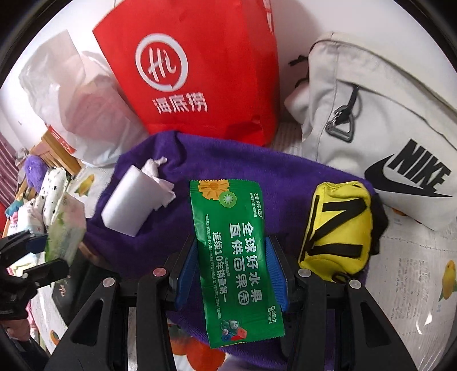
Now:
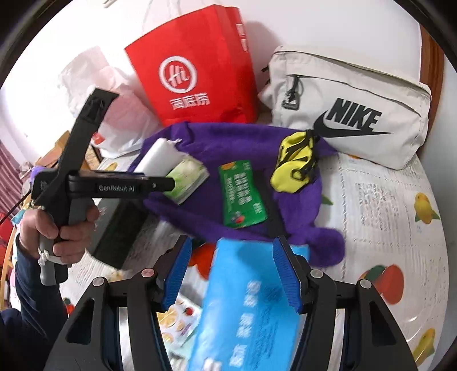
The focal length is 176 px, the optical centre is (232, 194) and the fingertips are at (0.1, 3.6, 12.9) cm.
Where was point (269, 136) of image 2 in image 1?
[298, 173]
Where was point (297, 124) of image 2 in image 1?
[341, 162]
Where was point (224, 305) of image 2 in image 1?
out of view
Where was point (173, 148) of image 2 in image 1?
[155, 176]
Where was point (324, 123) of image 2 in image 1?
[384, 171]
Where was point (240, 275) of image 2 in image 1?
out of view
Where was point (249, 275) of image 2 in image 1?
out of view
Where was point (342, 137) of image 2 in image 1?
[398, 193]
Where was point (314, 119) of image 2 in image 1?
[370, 162]
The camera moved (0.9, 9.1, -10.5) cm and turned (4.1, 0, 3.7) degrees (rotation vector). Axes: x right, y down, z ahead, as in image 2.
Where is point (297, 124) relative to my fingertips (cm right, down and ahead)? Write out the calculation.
In image 1: (341, 162)
Lens distortion: too large to triangulate
Estimated depth ≈ 27.7 cm
Right of the camera ≈ 11.4 cm
Down from the camera ≈ -12.3 cm
From the fingertips = (right, down, depth) - fingertips = (11.4, -12.3, 27.7) - (0.1, 3.6, 12.9) = (11.3, -15.9, 14.8) cm
Between the fingers? no
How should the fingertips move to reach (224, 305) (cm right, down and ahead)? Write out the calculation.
In image 1: out of view, so can't triangulate
Estimated depth ≈ 12.8 cm
Right of the camera ≈ -0.7 cm
Down from the camera ≈ 9.5 cm
From the fingertips = (right, down, depth) - fingertips = (-0.7, 9.5, 12.8) - (0.1, 3.6, 12.9) = (-0.8, 5.9, -0.1) cm
Between the fingers? no
